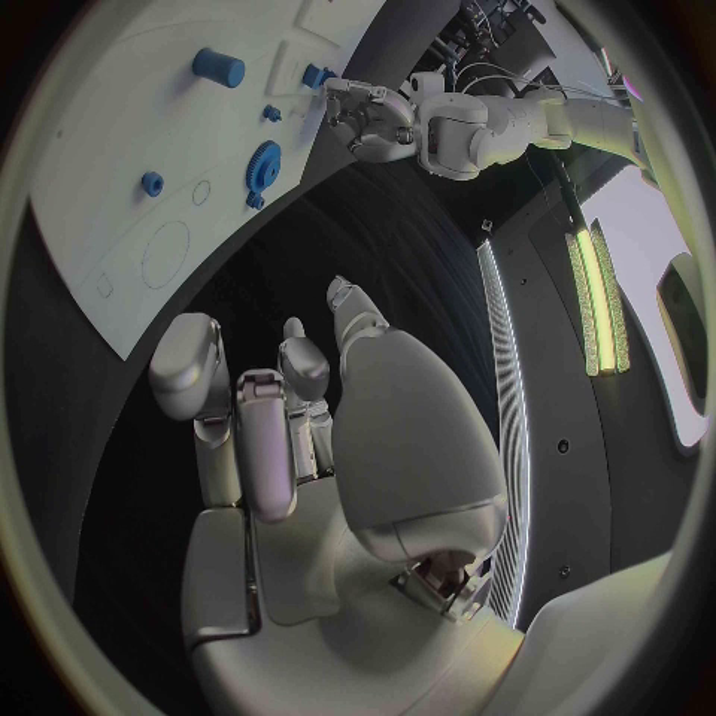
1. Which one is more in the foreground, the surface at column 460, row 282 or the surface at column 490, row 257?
the surface at column 460, row 282
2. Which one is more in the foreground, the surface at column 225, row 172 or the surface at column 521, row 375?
the surface at column 225, row 172
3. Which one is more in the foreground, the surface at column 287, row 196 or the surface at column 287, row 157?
the surface at column 287, row 157
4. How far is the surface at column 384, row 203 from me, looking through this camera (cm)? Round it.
127 cm
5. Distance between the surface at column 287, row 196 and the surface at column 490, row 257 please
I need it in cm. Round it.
263 cm
